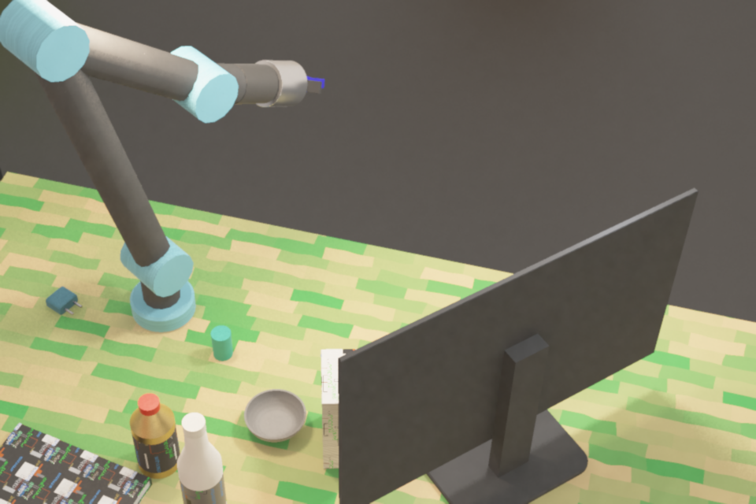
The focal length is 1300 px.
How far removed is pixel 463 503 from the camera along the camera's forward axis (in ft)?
6.13

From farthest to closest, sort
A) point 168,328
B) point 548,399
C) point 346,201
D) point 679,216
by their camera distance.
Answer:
point 346,201, point 168,328, point 548,399, point 679,216

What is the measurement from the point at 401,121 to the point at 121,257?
1502 mm

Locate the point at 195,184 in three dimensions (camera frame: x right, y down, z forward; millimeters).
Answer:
(-454, -168, 3243)

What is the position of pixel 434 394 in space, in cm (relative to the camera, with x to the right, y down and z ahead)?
(7.3, 18.5, 169.3)

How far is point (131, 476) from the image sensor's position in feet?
6.17

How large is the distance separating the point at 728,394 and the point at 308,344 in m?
0.66

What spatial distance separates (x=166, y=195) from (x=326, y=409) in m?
1.52

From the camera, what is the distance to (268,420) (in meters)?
1.97

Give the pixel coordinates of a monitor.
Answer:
[506,369]

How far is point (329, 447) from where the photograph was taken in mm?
1878

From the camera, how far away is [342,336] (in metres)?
2.09

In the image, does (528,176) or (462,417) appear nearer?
(462,417)

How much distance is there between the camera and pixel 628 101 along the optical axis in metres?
3.49

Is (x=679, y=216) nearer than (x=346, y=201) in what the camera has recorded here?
Yes

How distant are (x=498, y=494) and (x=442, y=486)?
0.08 metres

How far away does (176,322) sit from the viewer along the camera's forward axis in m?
2.08

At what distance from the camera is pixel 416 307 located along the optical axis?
2135mm
